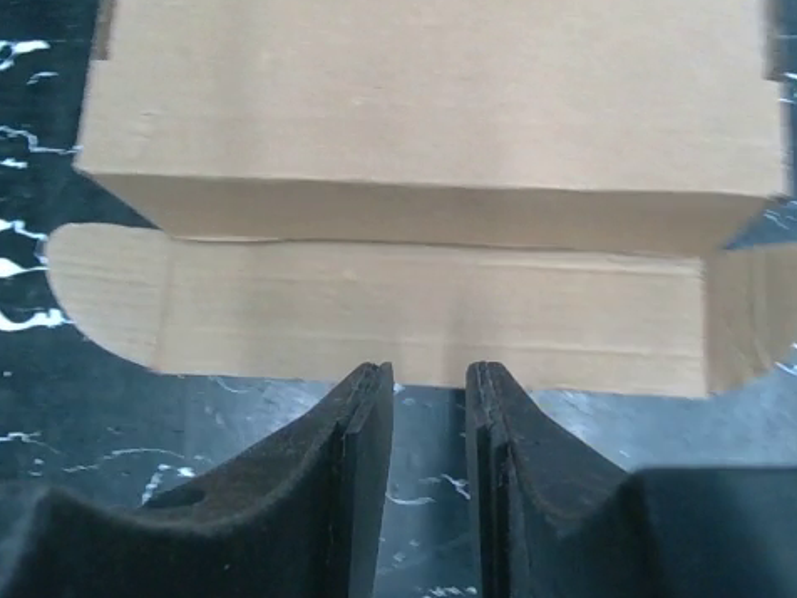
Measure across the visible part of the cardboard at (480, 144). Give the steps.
True size: about 18.2 cm
Endpoints: (82, 144), (784, 144)
Size in pixels = 784 - 82 = 702 px
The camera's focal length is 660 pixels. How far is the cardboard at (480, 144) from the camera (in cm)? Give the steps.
Depth = focal length * true size / size in pixels = 660 * 18.2 / 702 = 17.1 cm
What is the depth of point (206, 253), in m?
0.220
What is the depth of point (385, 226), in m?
0.203
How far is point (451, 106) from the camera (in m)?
0.171
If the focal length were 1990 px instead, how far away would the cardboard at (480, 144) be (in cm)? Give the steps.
Depth = focal length * true size / size in pixels = 1990 * 18.2 / 702 = 51.6 cm
